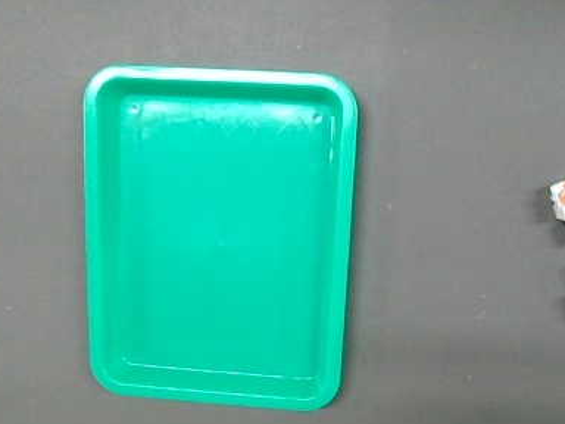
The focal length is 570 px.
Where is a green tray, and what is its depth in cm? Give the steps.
Pixel: (218, 171)
Opposite edges: (205, 400), (223, 69)
Size in the image = sqrt((223 - 205)^2 + (400 - 69)^2) = 331 px
Physical size ≈ 33.2 cm
Depth = focal length * physical size / size in the image = 570 * 33.2 / 331 = 57.2 cm
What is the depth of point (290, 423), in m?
0.628
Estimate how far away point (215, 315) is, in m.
0.609
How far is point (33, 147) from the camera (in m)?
0.590
